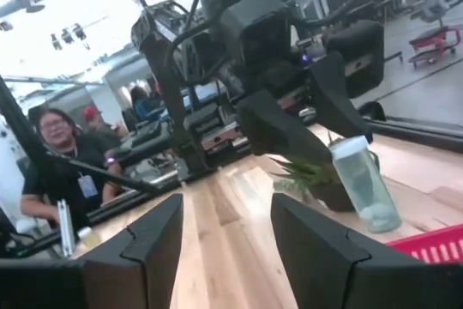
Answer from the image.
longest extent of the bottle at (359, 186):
6.5 centimetres
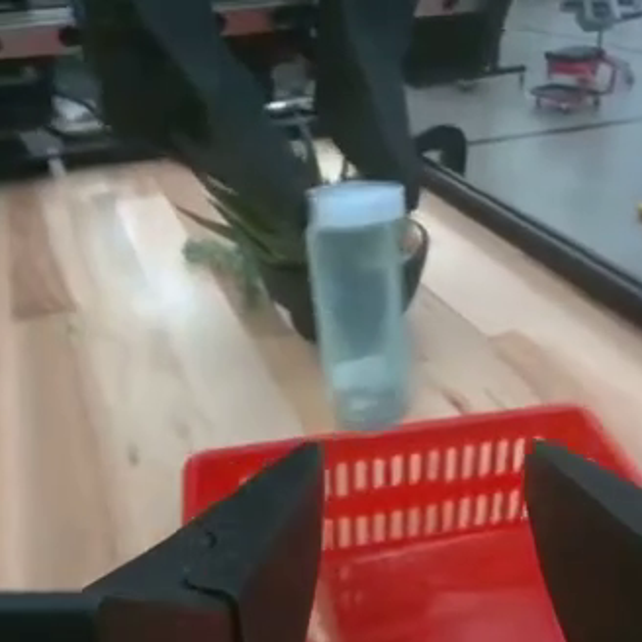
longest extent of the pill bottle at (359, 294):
6.5 centimetres
